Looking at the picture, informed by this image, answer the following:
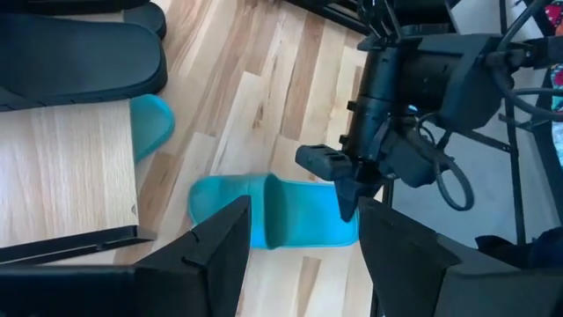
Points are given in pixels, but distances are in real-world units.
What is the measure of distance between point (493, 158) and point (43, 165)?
87.69 inches

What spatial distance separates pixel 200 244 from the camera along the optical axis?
0.067 meters

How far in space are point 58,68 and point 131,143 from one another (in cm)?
9.5

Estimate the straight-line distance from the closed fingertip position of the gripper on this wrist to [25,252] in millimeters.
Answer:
250

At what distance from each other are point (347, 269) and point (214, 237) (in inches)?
18.04

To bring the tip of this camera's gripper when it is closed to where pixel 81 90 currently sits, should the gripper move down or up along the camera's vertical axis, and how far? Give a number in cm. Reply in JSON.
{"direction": "up", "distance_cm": 8.8}

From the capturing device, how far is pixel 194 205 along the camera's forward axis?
1.402 feet

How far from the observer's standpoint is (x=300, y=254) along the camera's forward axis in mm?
464

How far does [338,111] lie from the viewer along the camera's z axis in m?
0.567

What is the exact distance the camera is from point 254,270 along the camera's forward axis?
43.6cm

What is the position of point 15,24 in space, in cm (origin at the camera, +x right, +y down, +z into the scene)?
(-25.5, -13.0, 26.9)

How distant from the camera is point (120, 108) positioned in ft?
1.005

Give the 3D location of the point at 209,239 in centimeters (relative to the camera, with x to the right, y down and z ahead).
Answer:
(-1.8, 1.9, 6.9)

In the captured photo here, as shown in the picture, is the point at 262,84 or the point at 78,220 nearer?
the point at 78,220

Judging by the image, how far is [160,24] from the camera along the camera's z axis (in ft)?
1.528

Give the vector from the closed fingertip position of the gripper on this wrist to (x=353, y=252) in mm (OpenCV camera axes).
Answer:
(111, 138, 382)

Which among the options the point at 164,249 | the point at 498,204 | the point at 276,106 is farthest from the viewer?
the point at 498,204

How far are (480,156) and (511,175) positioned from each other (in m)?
0.256

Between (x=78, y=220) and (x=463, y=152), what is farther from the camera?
(x=463, y=152)

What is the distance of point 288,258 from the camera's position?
0.457 m

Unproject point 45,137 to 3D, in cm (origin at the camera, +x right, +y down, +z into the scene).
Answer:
(-23.3, -2.3, 27.6)

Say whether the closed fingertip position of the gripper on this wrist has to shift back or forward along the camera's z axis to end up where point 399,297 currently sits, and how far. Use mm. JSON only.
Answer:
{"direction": "back", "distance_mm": 34}

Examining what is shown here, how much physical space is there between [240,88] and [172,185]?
209 mm

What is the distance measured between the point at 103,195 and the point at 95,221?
2.6 cm

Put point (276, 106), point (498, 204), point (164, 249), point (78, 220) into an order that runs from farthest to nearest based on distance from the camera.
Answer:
point (498, 204) → point (276, 106) → point (78, 220) → point (164, 249)

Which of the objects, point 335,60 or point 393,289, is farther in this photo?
point 335,60

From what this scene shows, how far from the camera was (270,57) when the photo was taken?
557 millimetres
